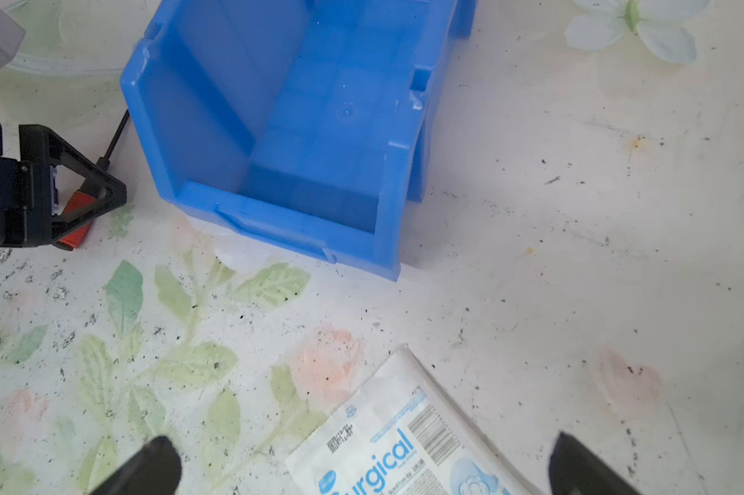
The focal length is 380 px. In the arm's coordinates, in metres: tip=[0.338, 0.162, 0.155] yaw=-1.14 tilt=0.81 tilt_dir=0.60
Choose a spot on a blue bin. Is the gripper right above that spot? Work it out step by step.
Blue bin: at (277, 225)
Where the gripper would land: (398, 407)
Offset right in the picture ≈ -0.064 m
Offset up in the picture ≈ 0.095 m
Picture right, in the arm's axes = (cos(yaw), sin(yaw)) = (cos(-1.14), sin(-1.14)) = (0.418, -0.909)
Picture up, in the arm's axes = (-sin(yaw), cos(yaw)) = (0.909, 0.418)
Move = offset right × picture right + offset up × picture up = -0.064 × (0.418, -0.909) + 0.095 × (0.909, 0.418) = (0.060, 0.098) m
New position = tip + move = (0.338, 0.162) + (0.060, 0.098) = (0.398, 0.260) m
Length of the move = √(0.060² + 0.098²) = 0.115 m
Lined up (within 0.02 m)? 0.115 ≥ 0.02, so no
